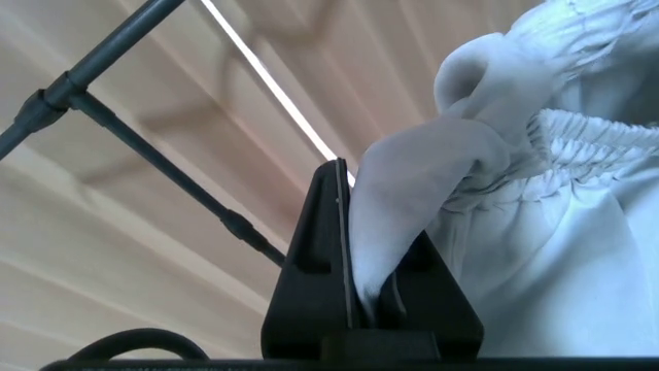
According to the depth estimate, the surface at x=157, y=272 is 33.0 in from the camera.
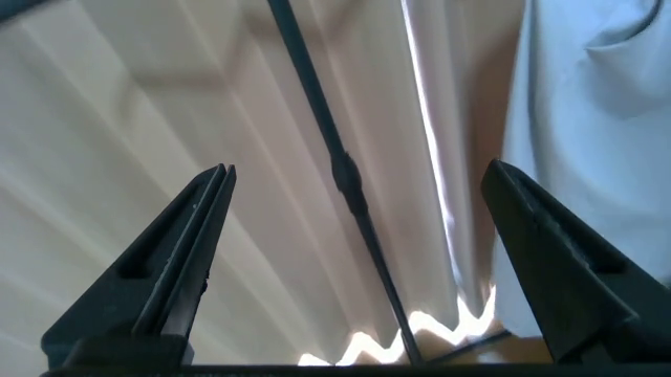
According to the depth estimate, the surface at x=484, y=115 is 24.3 in from the camera.
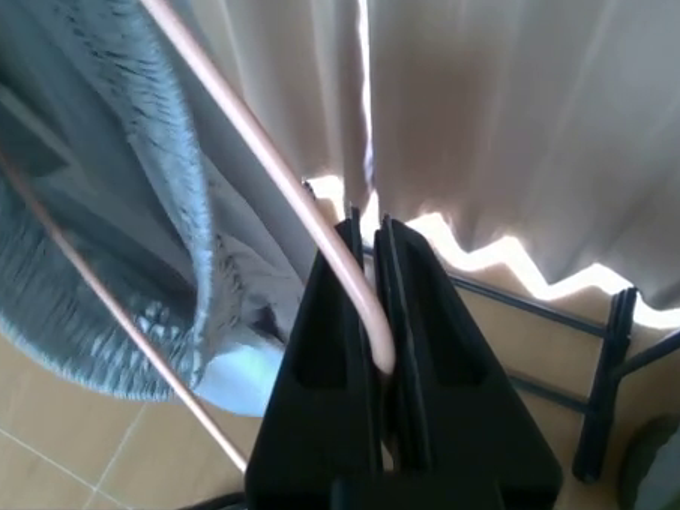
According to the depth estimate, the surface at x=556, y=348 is 38.9 in from the camera.
